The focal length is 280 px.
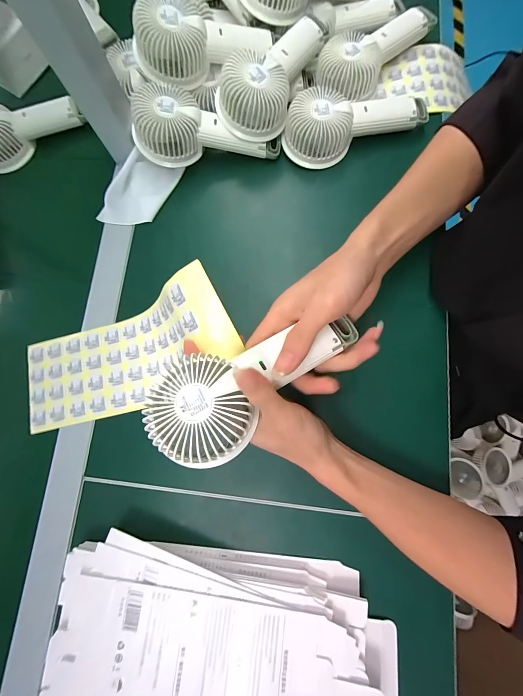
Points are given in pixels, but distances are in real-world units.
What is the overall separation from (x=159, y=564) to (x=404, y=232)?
38.5 centimetres

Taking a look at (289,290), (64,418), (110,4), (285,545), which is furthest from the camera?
(110,4)

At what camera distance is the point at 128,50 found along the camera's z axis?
0.366 meters

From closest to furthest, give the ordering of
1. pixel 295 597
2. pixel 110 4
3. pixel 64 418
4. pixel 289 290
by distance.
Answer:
pixel 289 290 < pixel 295 597 < pixel 64 418 < pixel 110 4

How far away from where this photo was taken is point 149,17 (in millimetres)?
307

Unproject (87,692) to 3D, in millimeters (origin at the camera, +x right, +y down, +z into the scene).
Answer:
(-153, 303, 242)

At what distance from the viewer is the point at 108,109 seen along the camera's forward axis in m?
0.320

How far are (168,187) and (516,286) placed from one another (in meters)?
0.397

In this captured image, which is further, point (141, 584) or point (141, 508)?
point (141, 508)

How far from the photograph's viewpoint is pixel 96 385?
331 millimetres

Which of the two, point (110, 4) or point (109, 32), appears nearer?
point (109, 32)

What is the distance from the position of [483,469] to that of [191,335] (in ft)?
2.607

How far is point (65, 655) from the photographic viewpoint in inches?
9.86

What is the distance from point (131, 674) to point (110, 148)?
57.0 cm

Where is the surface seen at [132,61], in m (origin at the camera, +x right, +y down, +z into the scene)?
(-0.173, -0.381, 0.367)

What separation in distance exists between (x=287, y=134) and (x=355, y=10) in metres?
0.209

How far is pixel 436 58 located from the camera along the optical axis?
382 mm

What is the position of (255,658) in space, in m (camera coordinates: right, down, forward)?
(-0.006, 0.275, 0.245)

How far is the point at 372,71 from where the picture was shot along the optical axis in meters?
0.354

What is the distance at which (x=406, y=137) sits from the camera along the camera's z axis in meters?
0.369

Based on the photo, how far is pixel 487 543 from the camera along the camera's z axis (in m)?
0.237

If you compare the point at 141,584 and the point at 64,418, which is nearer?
the point at 141,584

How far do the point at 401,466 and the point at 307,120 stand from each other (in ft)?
1.374
